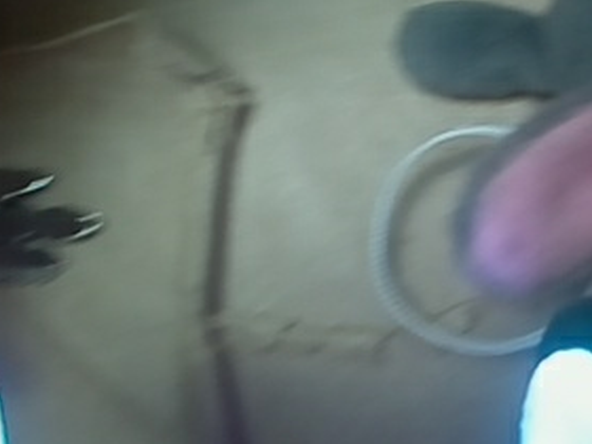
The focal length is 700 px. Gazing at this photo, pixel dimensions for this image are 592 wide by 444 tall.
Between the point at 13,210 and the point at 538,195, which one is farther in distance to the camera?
the point at 13,210

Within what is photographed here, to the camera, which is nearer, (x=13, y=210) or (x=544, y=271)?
(x=544, y=271)

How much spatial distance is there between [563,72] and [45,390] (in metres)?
0.10

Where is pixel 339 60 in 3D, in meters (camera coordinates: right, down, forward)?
(0.007, -0.027, 0.115)

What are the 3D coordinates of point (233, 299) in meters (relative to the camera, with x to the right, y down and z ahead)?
(-0.010, 0.013, 0.118)

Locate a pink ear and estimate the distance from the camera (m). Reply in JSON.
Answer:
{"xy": [569, 185], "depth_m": 0.073}

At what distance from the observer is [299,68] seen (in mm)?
117

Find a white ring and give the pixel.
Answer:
(426,242)

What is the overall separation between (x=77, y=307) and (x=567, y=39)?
9.0 centimetres

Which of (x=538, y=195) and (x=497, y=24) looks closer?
(x=538, y=195)

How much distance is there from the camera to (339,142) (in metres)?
0.12

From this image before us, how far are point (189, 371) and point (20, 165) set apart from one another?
0.05 meters

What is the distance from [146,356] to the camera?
12.1 cm

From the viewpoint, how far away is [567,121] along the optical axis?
0.239 feet

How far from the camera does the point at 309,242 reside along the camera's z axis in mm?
116

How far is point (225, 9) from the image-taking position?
121 millimetres

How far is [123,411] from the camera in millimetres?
121

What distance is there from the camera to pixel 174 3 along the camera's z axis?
123 mm

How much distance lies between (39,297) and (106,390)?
21 millimetres
